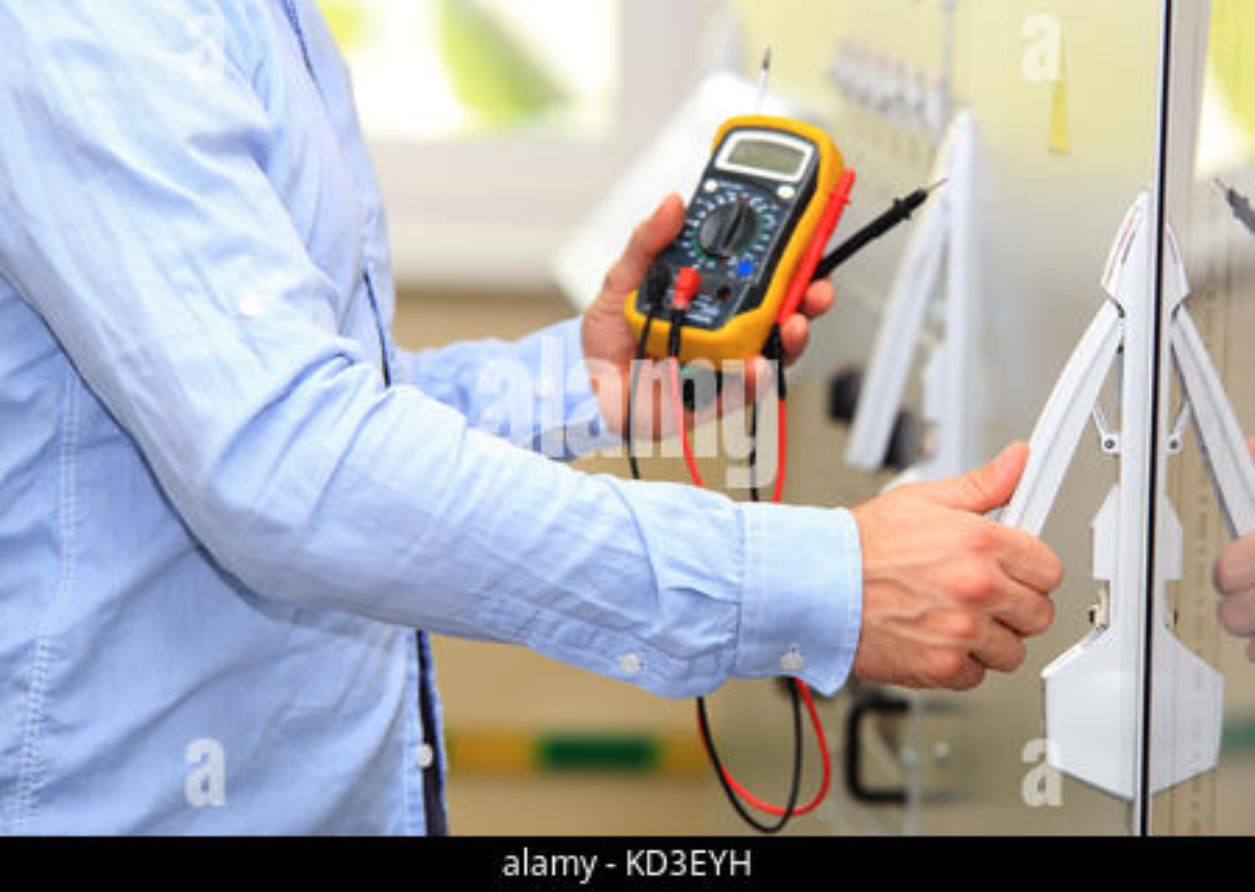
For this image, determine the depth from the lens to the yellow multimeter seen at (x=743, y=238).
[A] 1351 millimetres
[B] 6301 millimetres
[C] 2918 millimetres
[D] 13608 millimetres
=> A
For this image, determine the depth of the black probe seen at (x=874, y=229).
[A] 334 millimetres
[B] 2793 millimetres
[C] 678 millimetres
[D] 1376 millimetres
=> D
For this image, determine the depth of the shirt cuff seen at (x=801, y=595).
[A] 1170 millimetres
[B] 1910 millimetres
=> A
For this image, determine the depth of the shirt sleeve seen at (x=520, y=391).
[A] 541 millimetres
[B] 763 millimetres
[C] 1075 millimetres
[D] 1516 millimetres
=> D
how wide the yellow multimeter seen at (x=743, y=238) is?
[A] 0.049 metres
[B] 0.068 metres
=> B
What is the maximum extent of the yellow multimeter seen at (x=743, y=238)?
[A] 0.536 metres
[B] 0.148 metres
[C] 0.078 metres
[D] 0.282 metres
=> B
